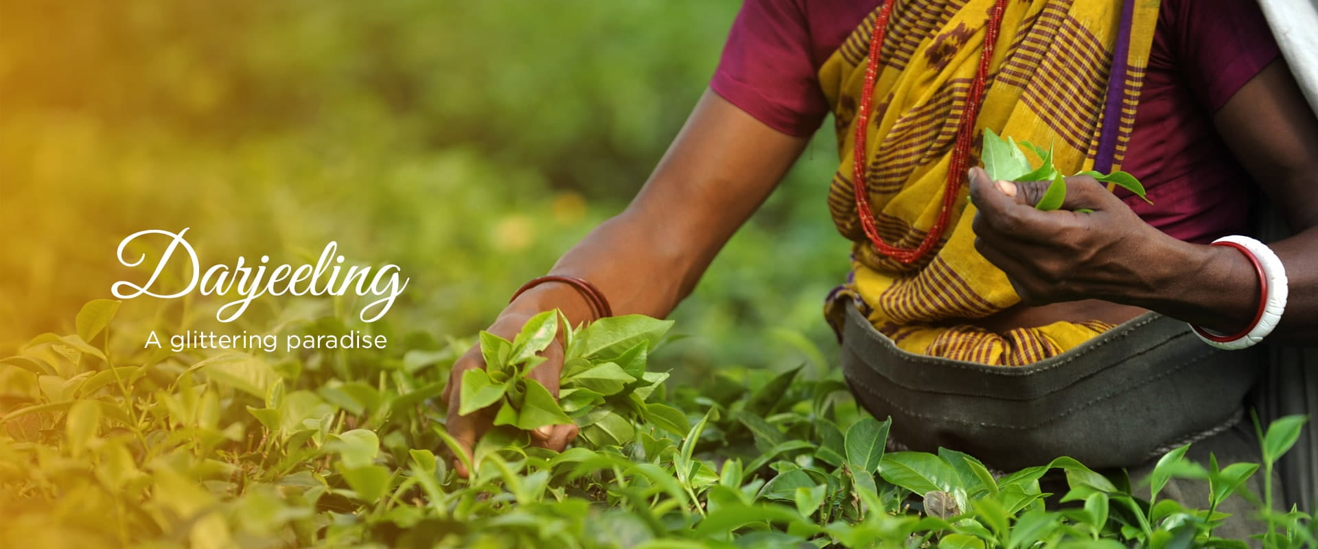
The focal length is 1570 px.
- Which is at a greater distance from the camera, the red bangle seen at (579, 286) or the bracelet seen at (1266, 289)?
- the red bangle
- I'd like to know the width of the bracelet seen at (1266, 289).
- 2.8 inches
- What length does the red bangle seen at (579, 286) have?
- 2.9 inches
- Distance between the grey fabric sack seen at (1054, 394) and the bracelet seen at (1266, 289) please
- 6.9 inches
